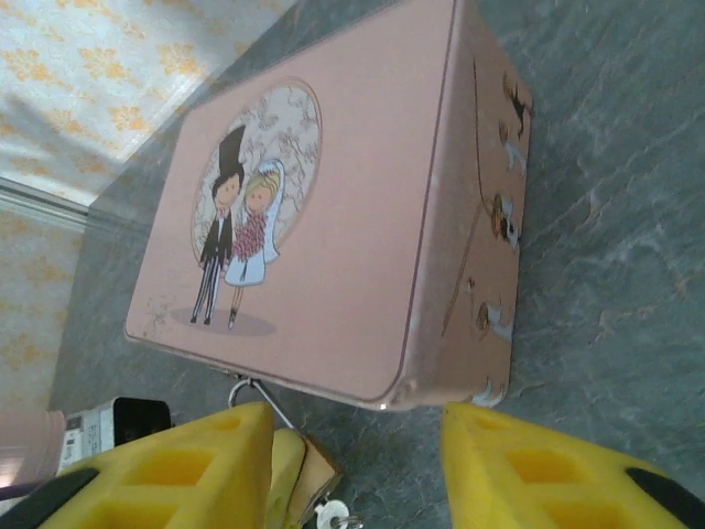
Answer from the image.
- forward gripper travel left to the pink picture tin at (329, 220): 0.108 m
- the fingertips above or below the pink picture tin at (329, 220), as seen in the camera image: below
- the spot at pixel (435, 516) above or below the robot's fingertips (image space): below
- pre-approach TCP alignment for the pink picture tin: left 0.012 m; up 0.006 m
